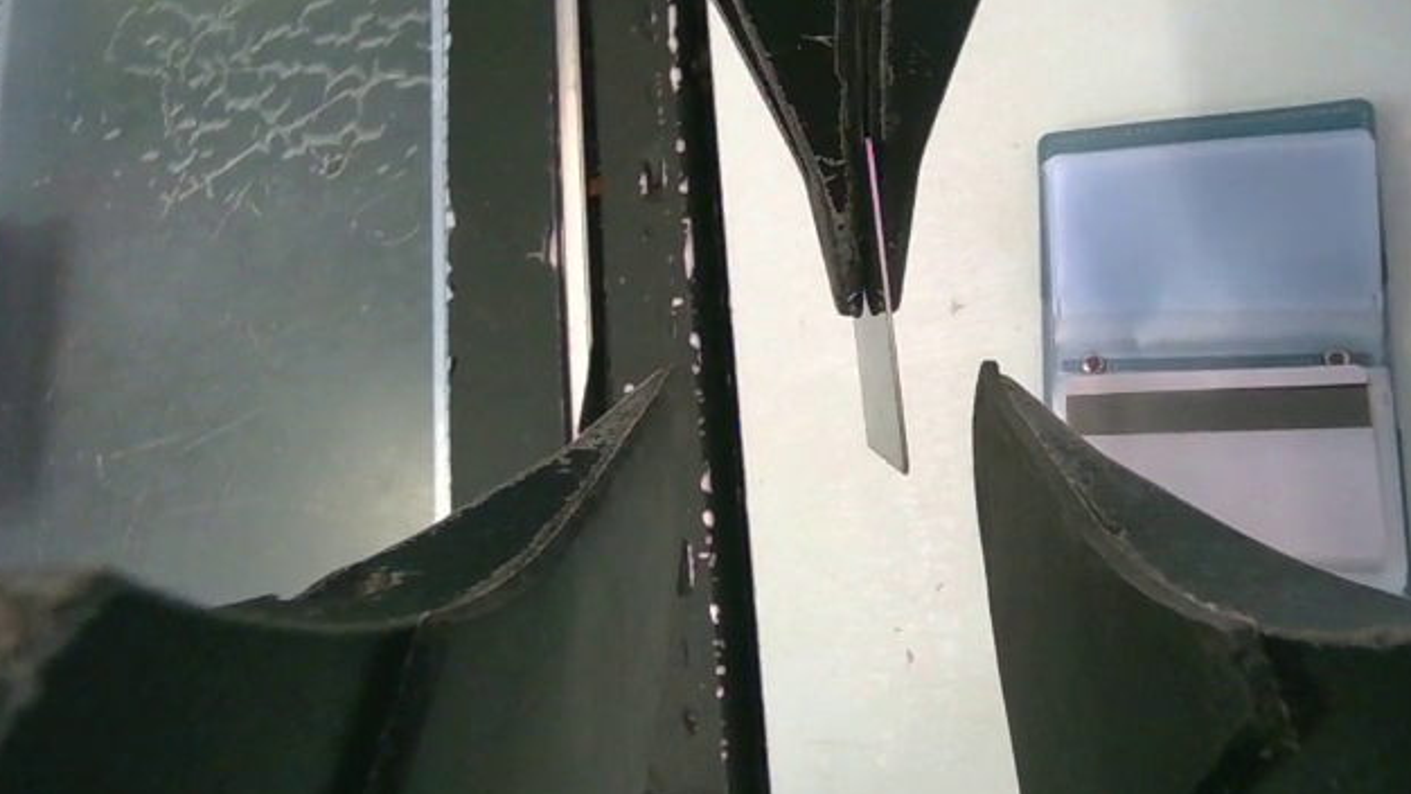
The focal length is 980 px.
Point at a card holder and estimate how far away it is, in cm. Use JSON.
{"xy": [1220, 380], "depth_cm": 29.0}
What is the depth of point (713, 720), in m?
0.341
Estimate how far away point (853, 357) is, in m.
0.351
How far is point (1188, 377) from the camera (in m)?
0.293
